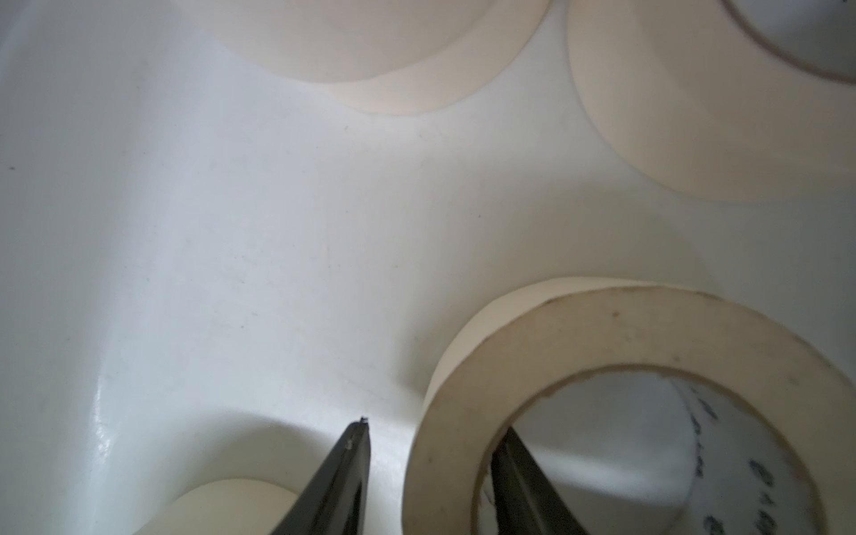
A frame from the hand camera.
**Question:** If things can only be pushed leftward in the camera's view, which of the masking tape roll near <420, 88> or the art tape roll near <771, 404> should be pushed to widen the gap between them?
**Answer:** the masking tape roll

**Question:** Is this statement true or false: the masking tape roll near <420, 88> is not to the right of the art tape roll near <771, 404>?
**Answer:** true

